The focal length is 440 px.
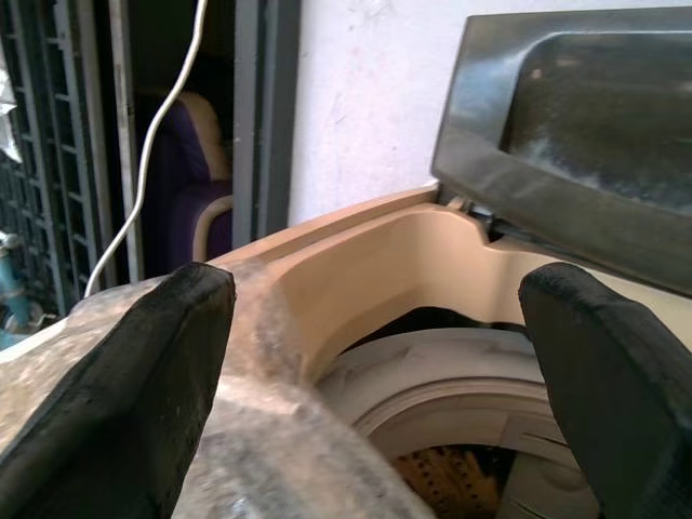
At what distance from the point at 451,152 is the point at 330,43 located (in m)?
0.343

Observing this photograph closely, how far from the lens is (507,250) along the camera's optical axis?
39.1 cm

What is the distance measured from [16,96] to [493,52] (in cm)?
140.8

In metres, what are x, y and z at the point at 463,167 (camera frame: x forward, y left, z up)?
(0.400, -0.106, 0.081)

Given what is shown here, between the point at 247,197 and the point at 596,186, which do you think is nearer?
the point at 596,186

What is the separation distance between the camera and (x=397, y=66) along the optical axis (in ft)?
1.940

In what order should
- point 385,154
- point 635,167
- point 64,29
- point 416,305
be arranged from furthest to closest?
point 64,29
point 385,154
point 416,305
point 635,167

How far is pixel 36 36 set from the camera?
1124 millimetres

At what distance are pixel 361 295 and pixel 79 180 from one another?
1228mm

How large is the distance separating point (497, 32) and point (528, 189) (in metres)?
0.145

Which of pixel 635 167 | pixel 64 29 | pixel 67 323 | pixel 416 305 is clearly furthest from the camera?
pixel 64 29

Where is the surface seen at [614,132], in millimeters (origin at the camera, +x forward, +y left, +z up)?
(331, -203, 94)

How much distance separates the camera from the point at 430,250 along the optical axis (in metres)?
0.416

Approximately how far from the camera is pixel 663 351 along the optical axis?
64 mm

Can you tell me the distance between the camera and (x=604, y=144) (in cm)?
33.5

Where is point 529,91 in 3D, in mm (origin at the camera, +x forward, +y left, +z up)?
(369, -154, 139)

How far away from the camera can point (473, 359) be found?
0.417 m

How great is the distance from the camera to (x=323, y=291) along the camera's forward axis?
0.321 metres

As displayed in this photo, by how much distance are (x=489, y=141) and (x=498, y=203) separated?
56 mm

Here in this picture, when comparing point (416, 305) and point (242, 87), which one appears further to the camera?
point (242, 87)

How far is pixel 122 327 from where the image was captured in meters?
0.068

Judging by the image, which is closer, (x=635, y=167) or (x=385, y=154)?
(x=635, y=167)

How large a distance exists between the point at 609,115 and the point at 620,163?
0.039 m
